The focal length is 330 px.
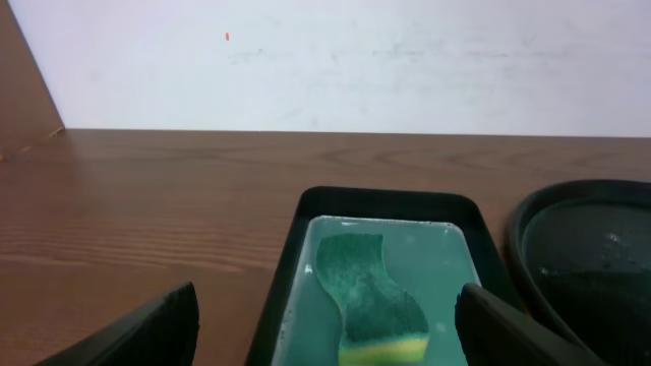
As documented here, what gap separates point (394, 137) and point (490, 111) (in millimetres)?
173

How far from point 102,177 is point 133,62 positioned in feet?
0.701

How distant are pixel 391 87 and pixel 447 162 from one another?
156 millimetres

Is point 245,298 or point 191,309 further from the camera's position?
point 245,298

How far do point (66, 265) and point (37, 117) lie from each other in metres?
0.421

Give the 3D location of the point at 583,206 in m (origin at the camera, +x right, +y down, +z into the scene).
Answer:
(0.313, 0.028, 0.400)

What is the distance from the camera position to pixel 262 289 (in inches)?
12.01

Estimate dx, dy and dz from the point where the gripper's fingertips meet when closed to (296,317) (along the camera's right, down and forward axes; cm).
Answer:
(-2.5, 7.8, 17.9)

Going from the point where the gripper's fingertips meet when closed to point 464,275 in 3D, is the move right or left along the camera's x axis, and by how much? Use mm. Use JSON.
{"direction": "right", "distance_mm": 130}

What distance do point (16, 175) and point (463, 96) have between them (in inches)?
28.25

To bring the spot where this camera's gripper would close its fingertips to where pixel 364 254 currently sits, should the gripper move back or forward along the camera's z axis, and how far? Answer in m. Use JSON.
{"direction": "forward", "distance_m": 0.201}

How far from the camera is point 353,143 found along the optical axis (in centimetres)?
57.4

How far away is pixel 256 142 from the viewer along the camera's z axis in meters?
0.583

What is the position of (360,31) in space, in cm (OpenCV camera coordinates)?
(5.1, -23.7, 51.0)

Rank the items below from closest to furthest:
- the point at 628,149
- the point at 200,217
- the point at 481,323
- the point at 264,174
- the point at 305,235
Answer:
the point at 481,323 < the point at 305,235 < the point at 200,217 < the point at 264,174 < the point at 628,149

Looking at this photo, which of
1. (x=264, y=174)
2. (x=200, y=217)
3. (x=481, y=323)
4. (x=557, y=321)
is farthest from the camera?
(x=264, y=174)

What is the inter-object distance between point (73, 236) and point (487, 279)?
1.440 ft

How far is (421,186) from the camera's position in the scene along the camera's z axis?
0.454 metres

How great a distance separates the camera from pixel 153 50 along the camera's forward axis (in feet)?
1.802

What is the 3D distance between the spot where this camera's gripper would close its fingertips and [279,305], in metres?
0.200

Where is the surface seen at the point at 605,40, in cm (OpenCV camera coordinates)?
(43.5, -22.5, 51.2)

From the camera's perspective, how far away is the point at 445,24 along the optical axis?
50.2 centimetres

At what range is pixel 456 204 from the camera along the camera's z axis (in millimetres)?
362

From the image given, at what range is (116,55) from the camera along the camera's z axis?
0.559 m

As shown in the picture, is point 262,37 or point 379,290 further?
point 262,37

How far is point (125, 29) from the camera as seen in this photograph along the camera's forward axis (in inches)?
21.07

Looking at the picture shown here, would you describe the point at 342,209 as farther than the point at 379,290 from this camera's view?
Yes
